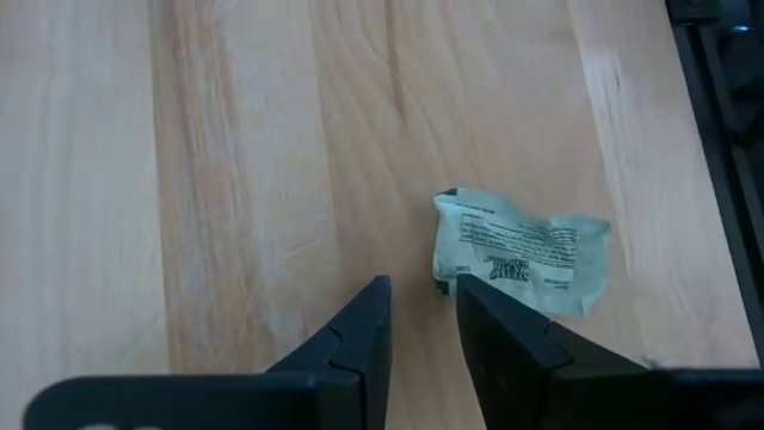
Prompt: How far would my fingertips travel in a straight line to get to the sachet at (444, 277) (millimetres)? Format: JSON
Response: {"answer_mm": 8}

